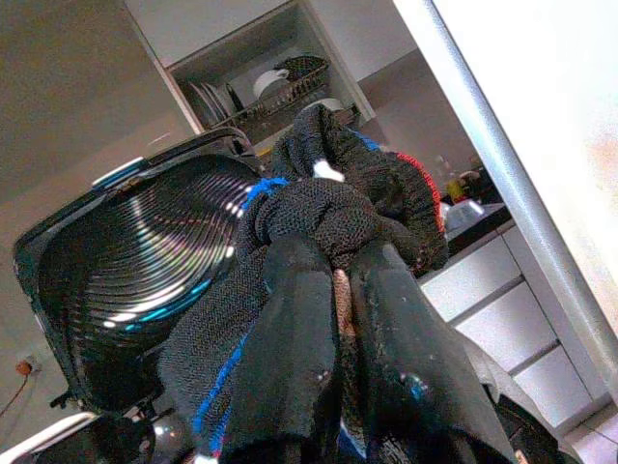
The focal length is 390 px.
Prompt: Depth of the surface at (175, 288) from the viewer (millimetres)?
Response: 683

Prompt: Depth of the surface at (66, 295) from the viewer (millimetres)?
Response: 666

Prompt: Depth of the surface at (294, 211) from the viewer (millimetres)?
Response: 107

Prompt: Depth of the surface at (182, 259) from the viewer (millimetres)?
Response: 689

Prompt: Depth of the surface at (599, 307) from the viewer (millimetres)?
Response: 265

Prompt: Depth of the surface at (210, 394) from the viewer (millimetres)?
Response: 99

